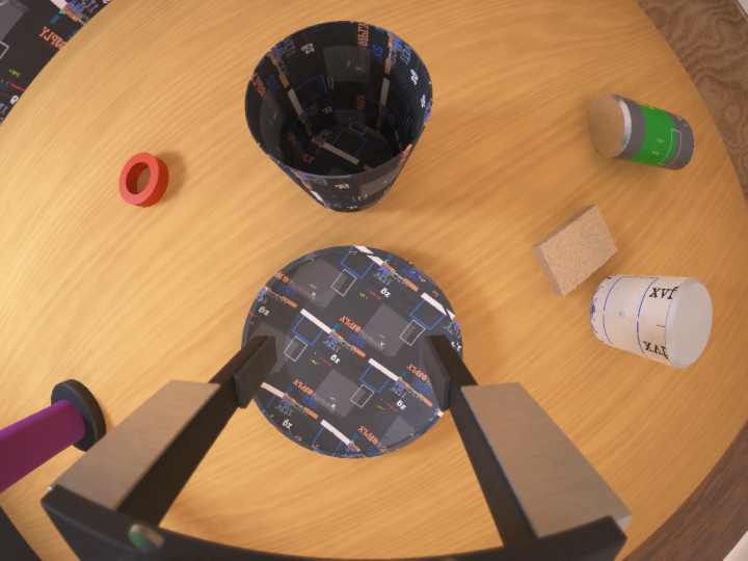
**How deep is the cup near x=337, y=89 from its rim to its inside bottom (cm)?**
12.8 cm

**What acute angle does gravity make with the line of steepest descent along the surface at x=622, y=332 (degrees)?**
0°

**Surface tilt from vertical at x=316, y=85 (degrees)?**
3°

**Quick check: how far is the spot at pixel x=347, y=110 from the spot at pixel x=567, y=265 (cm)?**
23.1 cm

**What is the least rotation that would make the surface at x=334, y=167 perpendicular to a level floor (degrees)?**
90°

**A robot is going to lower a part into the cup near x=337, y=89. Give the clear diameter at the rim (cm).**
9.1 cm

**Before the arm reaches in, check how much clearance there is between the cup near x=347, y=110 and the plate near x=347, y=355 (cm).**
2.8 cm

